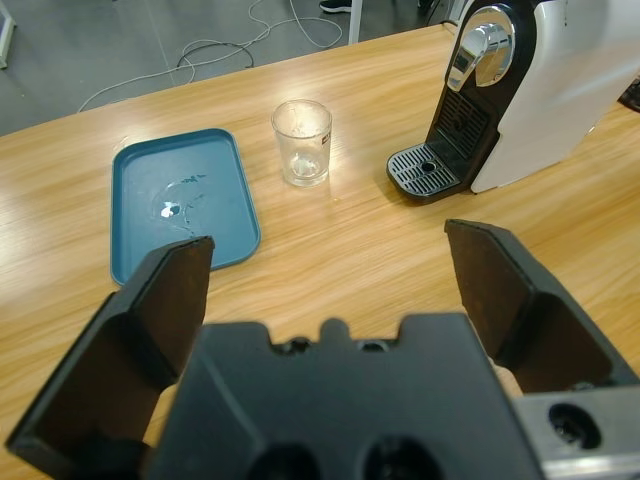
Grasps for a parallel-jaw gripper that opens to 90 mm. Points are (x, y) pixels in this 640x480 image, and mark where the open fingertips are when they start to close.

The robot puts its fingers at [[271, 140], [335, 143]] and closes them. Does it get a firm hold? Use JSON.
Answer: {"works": true}

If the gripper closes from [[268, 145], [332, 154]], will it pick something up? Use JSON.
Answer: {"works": true}

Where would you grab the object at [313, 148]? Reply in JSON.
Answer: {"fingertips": [[268, 146], [337, 142]]}

